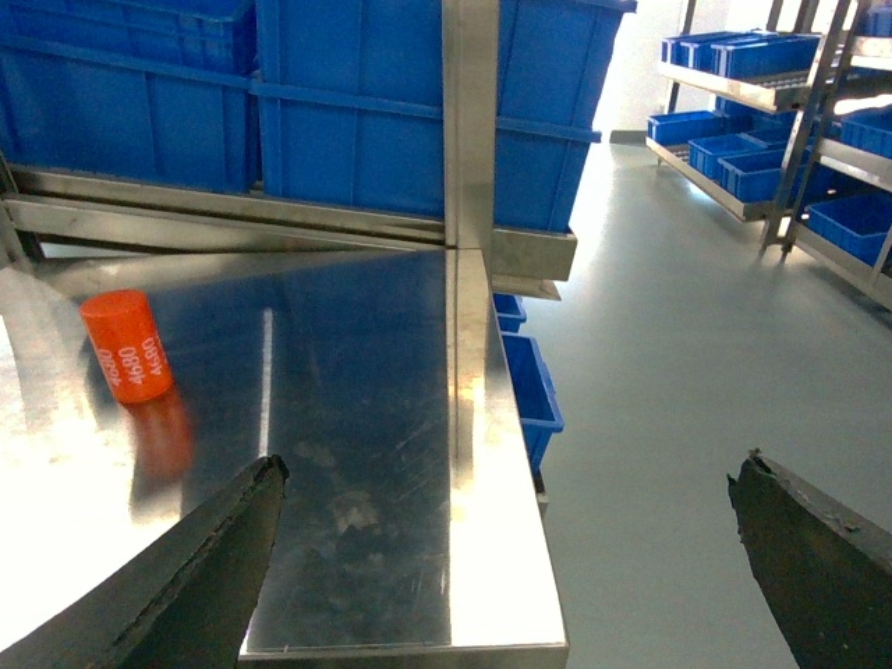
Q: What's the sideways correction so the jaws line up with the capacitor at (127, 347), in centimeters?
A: Close to 27.6 cm to the left.
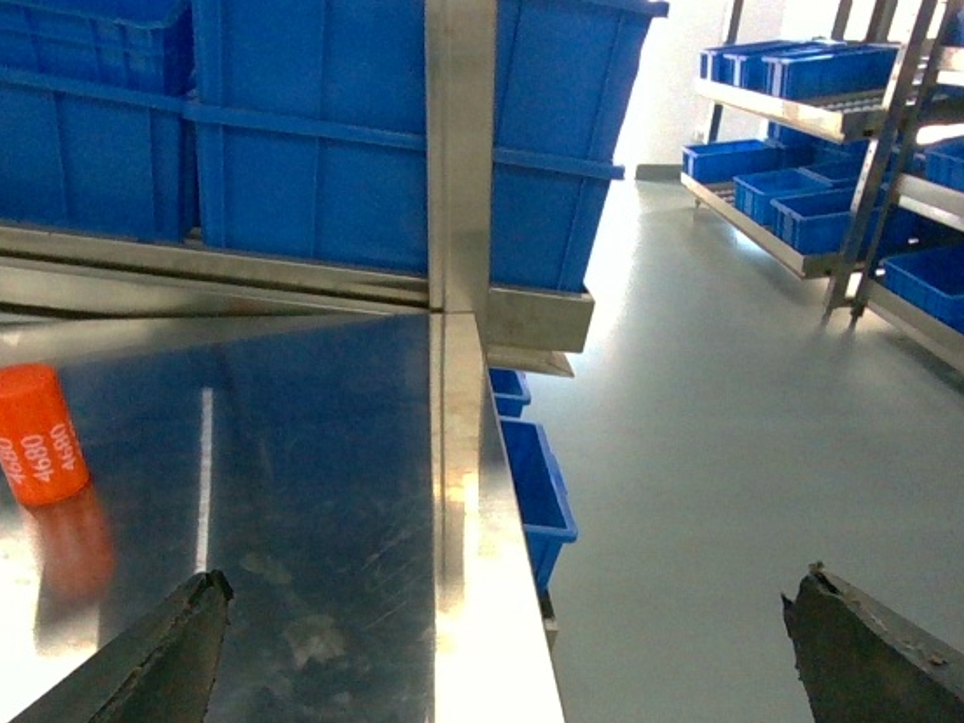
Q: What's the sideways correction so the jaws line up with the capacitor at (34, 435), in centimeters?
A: Close to 27.5 cm to the left.
